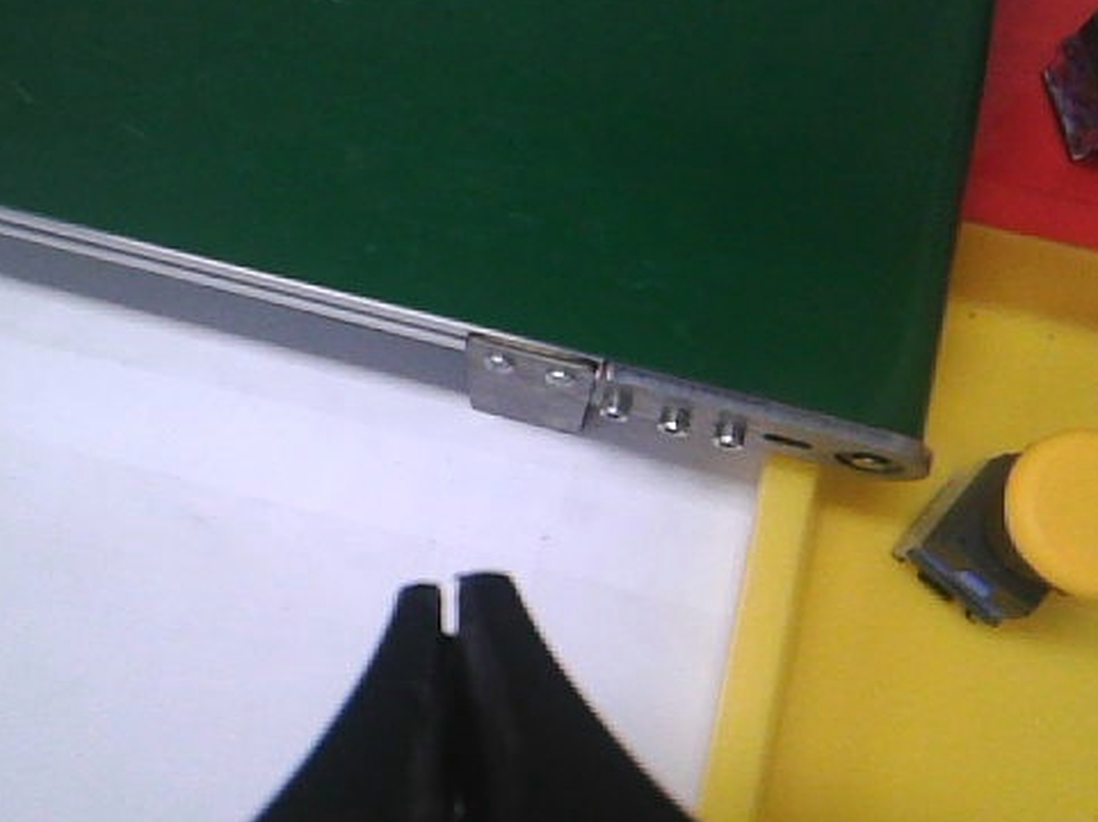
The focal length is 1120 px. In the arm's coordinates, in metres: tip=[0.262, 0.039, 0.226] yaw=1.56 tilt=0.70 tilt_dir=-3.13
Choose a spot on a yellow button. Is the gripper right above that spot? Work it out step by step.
Yellow button: pixel (1090, 503)
Going straight down, the gripper lands at: (487, 726)
Gap right in the image ≈ 0.136 m
Gap up in the image ≈ 0.043 m
Image right, in the arm's axes = (cos(yaw), sin(yaw)) = (cos(1.56), sin(1.56)) = (0.011, 1.000)
Image up, in the arm's axes = (-sin(yaw), cos(yaw)) = (-1.000, 0.011)
Move = gap right × image right + gap up × image up = 0.136 × (0.011, 1.000) + 0.043 × (-1.000, 0.011) = (-0.042, 0.136) m
New position = tip + move = (0.262, 0.039) + (-0.042, 0.136) = (0.220, 0.175) m
Distance to move = √((-0.042)² + 0.136²) = 0.142 m
Lined up (within 0.02 m)? 0.142 ≥ 0.02, so no
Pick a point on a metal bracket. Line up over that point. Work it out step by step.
Metal bracket: pixel (528, 382)
Going straight down, the gripper lands at: (487, 726)
Gap right in the image ≈ 0.013 m
Gap up in the image ≈ 0.083 m
Image right, in the arm's axes = (cos(yaw), sin(yaw)) = (cos(1.56), sin(1.56)) = (0.011, 1.000)
Image up, in the arm's axes = (-sin(yaw), cos(yaw)) = (-1.000, 0.011)
Move = gap right × image right + gap up × image up = 0.013 × (0.011, 1.000) + 0.083 × (-1.000, 0.011) = (-0.083, 0.014) m
New position = tip + move = (0.262, 0.039) + (-0.083, 0.014) = (0.179, 0.053) m
Distance to move = √((-0.083)² + 0.014²) = 0.084 m
Lined up before the move (within 0.02 m)? 0.084 ≥ 0.02, so no
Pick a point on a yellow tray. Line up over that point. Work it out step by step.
Yellow tray: pixel (927, 770)
Going straight down, the gripper lands at: (487, 726)
Gap right in the image ≈ 0.118 m
Gap up in the image ≈ -0.013 m
Image right, in the arm's axes = (cos(yaw), sin(yaw)) = (cos(1.56), sin(1.56)) = (0.011, 1.000)
Image up, in the arm's axes = (-sin(yaw), cos(yaw)) = (-1.000, 0.011)
Move = gap right × image right + gap up × image up = 0.118 × (0.011, 1.000) + (-0.013) × (-1.000, 0.011) = (0.014, 0.118) m
New position = tip + move = (0.262, 0.039) + (0.014, 0.118) = (0.276, 0.157) m
Distance to move = √(0.014² + 0.118²) = 0.119 m
Lined up before the move (within 0.02 m)? 0.119 ≥ 0.02, so no
